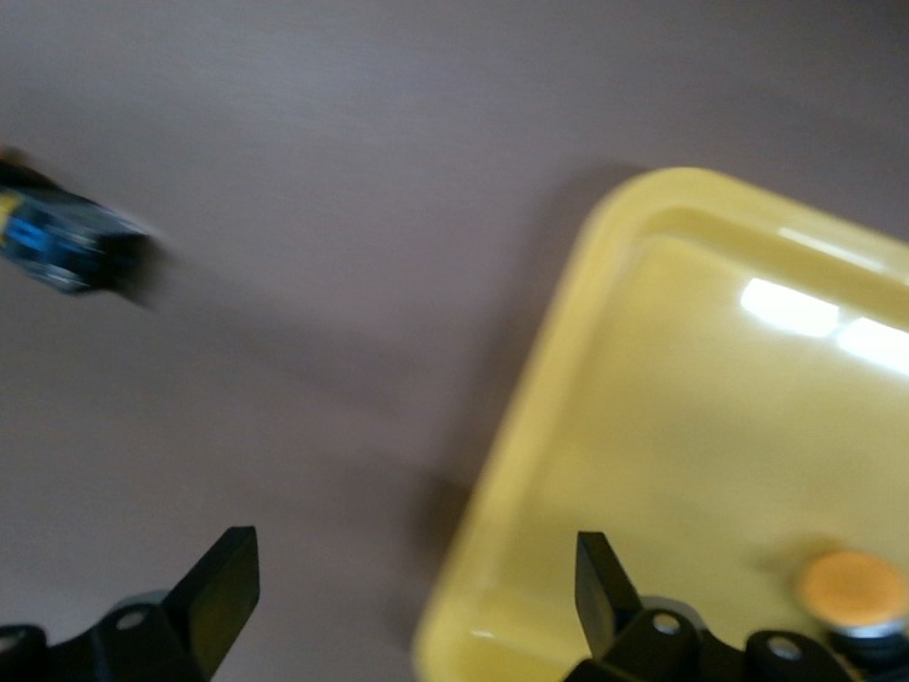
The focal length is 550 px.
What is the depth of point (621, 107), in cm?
22.7
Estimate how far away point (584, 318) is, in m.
0.226
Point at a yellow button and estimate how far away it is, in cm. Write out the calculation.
Position in the image: (847, 588)
Edge pixels: (852, 551), (852, 627)
Size in pixels = 627 - 551 = 76 px
True size ≈ 3.3 cm
Depth = focal length · true size / size in pixels = 550 · 3.3 / 76 = 23.9 cm
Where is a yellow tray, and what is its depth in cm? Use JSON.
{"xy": [708, 412], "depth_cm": 25.3}
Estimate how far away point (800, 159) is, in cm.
22.8
